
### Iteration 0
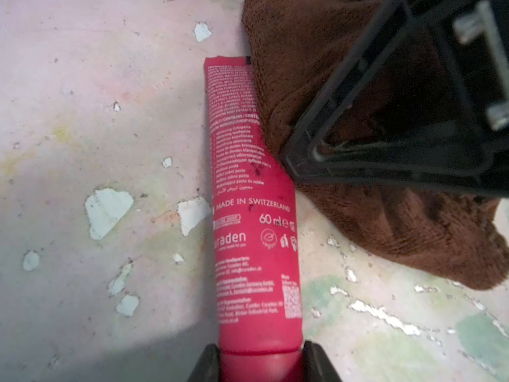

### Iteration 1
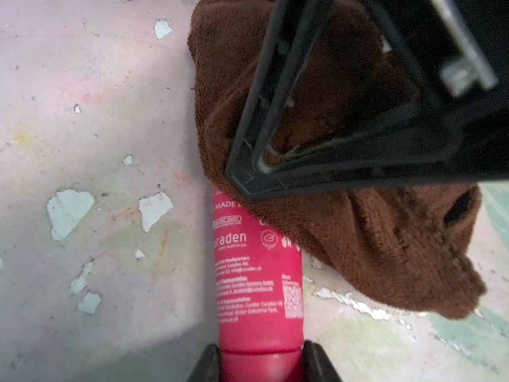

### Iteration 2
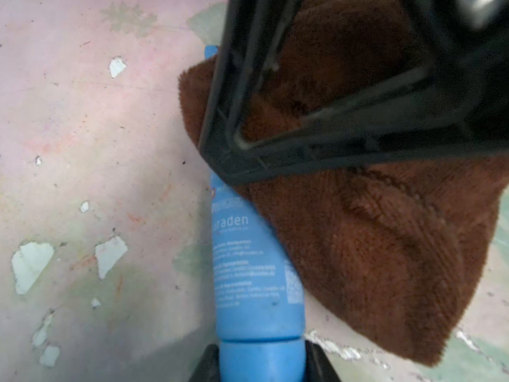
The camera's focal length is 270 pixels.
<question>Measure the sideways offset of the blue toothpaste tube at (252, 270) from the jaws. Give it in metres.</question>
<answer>left: 0.003 m</answer>
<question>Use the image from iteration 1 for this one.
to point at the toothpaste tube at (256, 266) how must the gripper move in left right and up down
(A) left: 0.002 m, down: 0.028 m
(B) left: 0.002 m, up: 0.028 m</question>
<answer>(B) left: 0.002 m, up: 0.028 m</answer>
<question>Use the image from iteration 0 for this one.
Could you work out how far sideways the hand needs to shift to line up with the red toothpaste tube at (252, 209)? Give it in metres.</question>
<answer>left: 0.004 m</answer>
